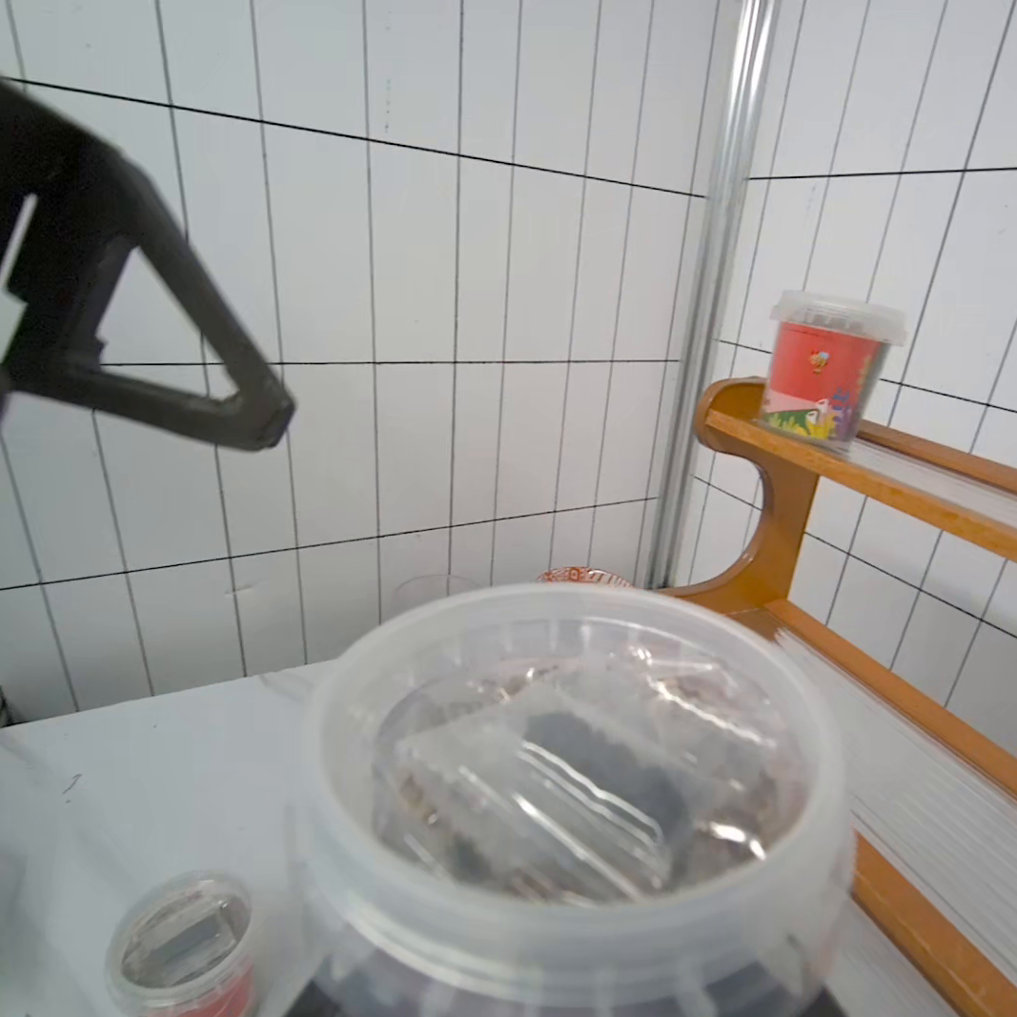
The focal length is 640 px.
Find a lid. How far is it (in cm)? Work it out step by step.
Position in the image: (860, 319)
Endpoints: (777, 302), (906, 328)
Span in the image = √((906 − 777)² + (328 − 302)²) = 132 px
Physical span ≈ 6.6 cm
Distance = focal length × physical span ÷ span in the image = 640 × 6.6 ÷ 132 = 32.0 cm
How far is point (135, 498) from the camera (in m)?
0.559
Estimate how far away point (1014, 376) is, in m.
0.513
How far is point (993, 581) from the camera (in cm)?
54.2
